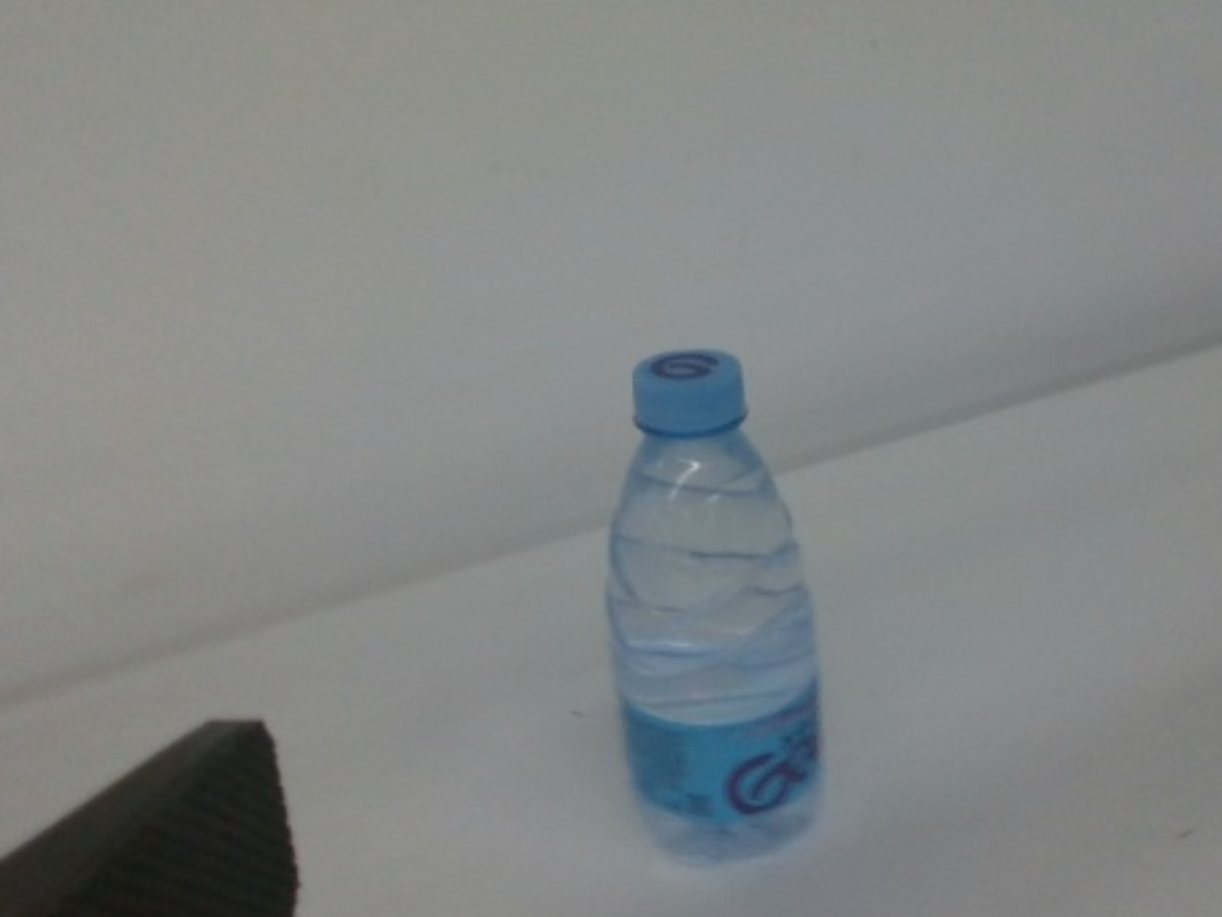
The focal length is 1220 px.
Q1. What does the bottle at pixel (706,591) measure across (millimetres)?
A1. 59

